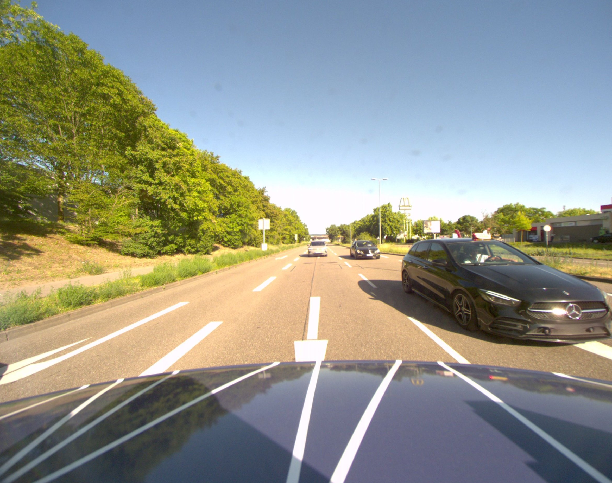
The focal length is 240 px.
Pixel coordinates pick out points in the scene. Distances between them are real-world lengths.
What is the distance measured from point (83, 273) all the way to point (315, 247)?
1586 cm

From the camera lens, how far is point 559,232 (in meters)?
38.9

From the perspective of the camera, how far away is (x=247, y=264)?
705 inches

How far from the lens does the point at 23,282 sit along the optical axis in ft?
28.3

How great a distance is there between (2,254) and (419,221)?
82.1 meters

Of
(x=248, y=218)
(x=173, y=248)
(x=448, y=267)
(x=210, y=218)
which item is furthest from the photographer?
(x=248, y=218)

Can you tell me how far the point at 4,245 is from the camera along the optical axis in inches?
416

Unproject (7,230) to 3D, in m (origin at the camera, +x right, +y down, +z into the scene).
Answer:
(-13.76, -0.51, 11.81)

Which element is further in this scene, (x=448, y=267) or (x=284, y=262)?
(x=284, y=262)

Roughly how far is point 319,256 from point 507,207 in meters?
66.2

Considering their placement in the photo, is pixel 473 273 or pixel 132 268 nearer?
pixel 473 273

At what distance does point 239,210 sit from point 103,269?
17.6 metres

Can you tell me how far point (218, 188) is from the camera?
30.3 meters

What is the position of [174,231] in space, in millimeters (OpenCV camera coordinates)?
(-8848, -697, 16579)

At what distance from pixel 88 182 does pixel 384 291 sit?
65.3 feet

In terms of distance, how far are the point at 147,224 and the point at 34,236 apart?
451cm

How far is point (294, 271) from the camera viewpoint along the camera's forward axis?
42.6 ft

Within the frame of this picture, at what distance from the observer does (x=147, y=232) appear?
14.8 metres

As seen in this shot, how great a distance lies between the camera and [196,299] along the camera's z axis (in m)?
7.55

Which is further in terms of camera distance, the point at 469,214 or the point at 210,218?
the point at 469,214

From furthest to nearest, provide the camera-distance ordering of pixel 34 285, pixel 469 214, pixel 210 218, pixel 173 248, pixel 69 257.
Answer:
1. pixel 469 214
2. pixel 210 218
3. pixel 173 248
4. pixel 69 257
5. pixel 34 285

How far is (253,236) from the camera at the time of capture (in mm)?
36445

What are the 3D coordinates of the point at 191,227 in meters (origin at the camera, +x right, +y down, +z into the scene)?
(-9.13, -1.11, 19.70)
